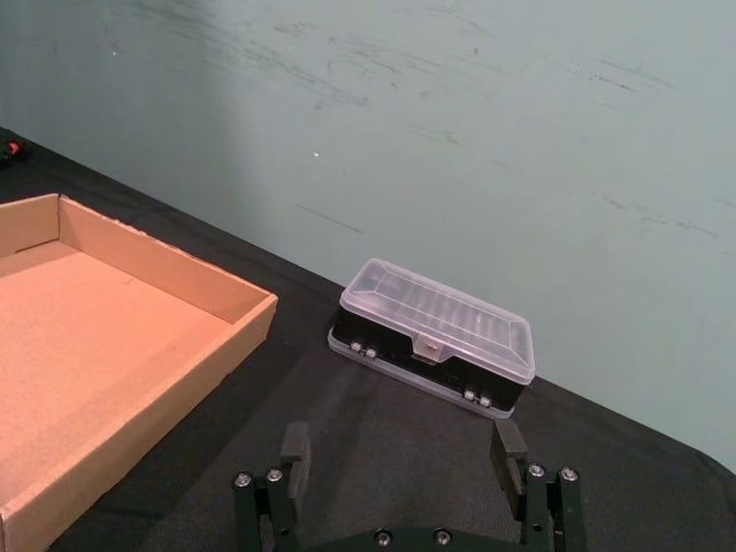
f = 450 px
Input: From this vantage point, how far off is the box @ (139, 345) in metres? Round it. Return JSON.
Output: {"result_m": 0.30}
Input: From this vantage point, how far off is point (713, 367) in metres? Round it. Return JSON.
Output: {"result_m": 0.62}
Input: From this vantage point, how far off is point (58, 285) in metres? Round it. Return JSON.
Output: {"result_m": 0.32}
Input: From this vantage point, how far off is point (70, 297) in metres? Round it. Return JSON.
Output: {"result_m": 0.32}
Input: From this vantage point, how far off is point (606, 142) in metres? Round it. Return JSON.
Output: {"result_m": 0.57}
